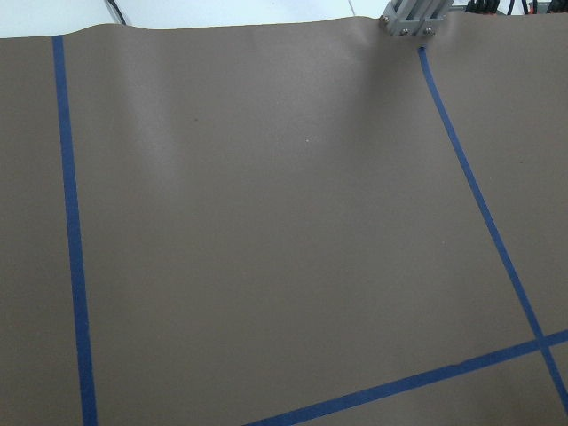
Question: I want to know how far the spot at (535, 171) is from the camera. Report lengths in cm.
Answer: Its depth is about 46.8 cm.

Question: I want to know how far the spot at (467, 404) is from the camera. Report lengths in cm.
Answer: Its depth is about 36.2 cm.

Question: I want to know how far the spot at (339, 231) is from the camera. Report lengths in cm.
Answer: Its depth is about 39.9 cm.

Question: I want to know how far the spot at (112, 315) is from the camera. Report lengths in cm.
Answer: Its depth is about 33.6 cm.

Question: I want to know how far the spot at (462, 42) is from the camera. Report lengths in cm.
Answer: Its depth is about 52.0 cm.

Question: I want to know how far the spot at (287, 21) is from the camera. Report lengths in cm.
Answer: Its depth is about 62.5 cm.

